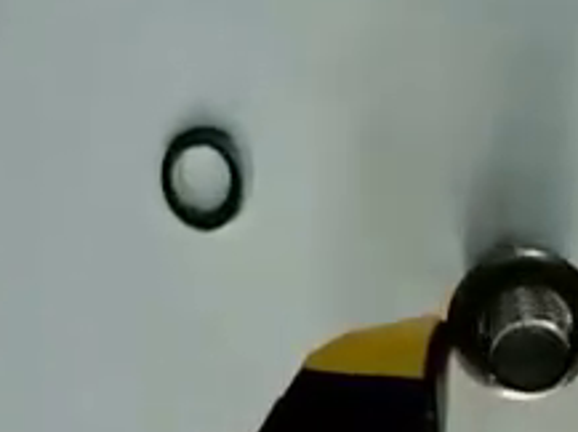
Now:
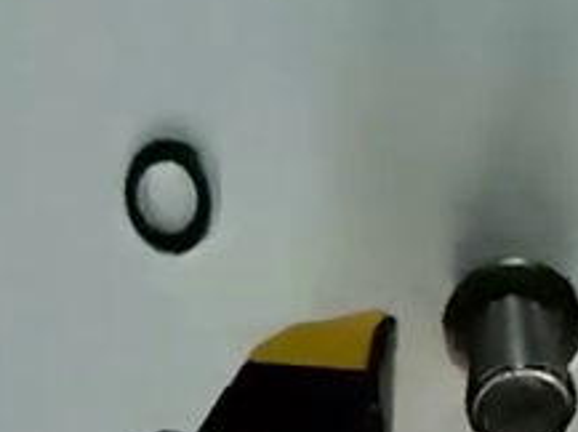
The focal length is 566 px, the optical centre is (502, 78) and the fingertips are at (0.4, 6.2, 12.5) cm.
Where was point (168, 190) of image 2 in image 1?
[202, 172]
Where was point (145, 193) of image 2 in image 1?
[179, 175]
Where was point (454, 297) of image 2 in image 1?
[469, 276]
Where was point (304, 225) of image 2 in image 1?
[331, 206]
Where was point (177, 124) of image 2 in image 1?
[211, 110]
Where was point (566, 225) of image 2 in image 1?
[566, 212]
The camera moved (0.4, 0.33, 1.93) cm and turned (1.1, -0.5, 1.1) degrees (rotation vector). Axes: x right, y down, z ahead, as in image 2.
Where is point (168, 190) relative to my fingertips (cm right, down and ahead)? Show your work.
In image 1: (202, 172)
Lens distortion: too large to triangulate
Estimated depth ≈ 14.7 cm
Right of the camera ≈ -10.1 cm
Down from the camera ≈ 3.4 cm
From the fingertips = (right, down, depth) - fingertips = (-10.1, 3.4, 14.7) - (0.4, 6.2, 12.5) = (-10.5, -2.8, 2.2) cm
Between the fingers? no
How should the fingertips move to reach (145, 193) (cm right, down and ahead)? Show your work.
In image 1: (179, 175)
Lens distortion: too large to triangulate
Estimated depth ≈ 14.7 cm
Right of the camera ≈ -11.0 cm
Down from the camera ≈ 3.6 cm
From the fingertips = (right, down, depth) - fingertips = (-11.0, 3.6, 14.7) - (0.4, 6.2, 12.5) = (-11.4, -2.6, 2.2) cm
Between the fingers? no
